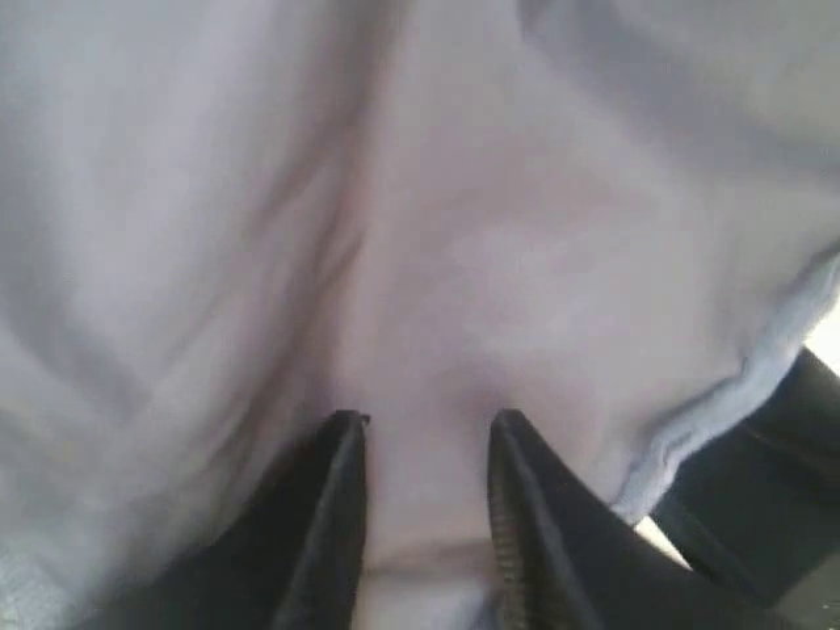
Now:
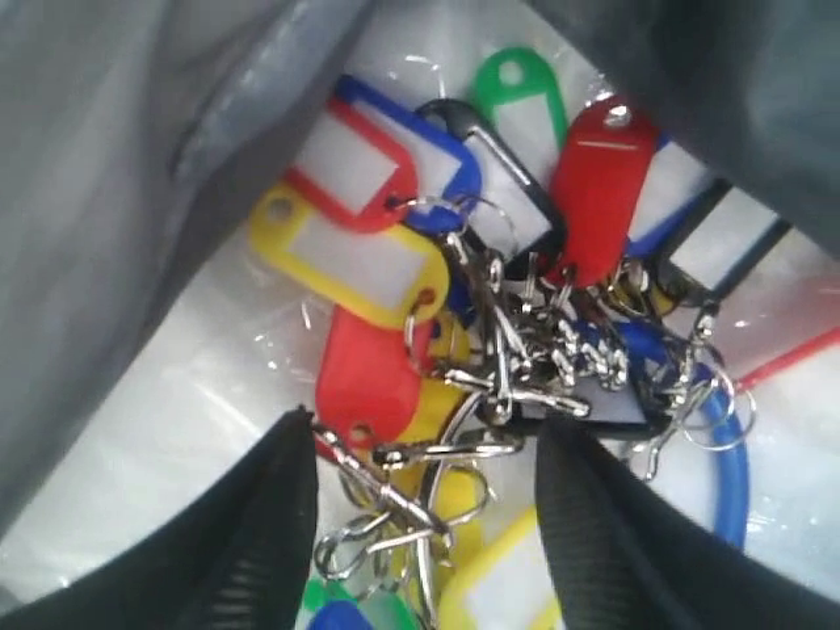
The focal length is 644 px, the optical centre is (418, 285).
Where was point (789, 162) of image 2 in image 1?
out of view
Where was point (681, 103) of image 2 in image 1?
out of view
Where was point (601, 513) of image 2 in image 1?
on the gripper
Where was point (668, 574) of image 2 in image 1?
on the gripper
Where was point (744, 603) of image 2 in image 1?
on the gripper
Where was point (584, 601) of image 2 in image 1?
on the gripper
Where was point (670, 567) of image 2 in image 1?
on the gripper
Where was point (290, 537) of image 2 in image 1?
on the gripper
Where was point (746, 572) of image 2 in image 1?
on the gripper
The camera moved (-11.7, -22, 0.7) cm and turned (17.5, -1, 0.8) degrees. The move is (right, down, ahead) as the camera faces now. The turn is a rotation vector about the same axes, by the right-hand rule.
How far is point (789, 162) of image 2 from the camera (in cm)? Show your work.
Match in image 1: out of view, so can't triangulate
Depth: about 11.6 cm
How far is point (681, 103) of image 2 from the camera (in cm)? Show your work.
Match in image 1: out of view, so can't triangulate
Depth: about 12.6 cm
